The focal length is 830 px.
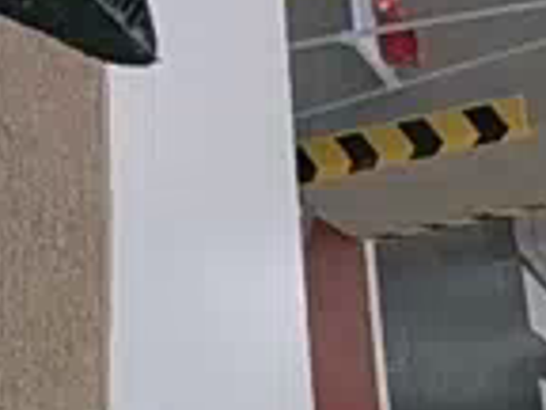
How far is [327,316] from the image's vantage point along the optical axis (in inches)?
112.45

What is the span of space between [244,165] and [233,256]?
71 millimetres

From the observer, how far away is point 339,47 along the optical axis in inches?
95.47

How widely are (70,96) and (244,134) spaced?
199 mm

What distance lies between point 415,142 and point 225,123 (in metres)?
1.803

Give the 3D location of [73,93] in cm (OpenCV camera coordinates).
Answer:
(-8.5, -5.0, 40.3)

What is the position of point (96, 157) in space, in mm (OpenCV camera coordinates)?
(-77, -21, 408)

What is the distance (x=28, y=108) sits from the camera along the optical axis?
37.7 centimetres

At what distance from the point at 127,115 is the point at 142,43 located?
0.252m

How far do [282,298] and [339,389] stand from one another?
7.636 ft

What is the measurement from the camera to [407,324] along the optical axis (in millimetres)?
3648

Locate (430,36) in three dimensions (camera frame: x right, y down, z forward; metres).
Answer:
(0.448, -0.483, 2.340)

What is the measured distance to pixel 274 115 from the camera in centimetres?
63.1

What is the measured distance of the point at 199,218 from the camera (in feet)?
1.689

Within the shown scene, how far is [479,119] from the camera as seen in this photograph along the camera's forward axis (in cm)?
222.4

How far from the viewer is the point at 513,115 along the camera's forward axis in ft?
7.153

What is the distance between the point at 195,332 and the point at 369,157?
1.932 metres

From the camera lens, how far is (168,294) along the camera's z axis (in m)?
0.473
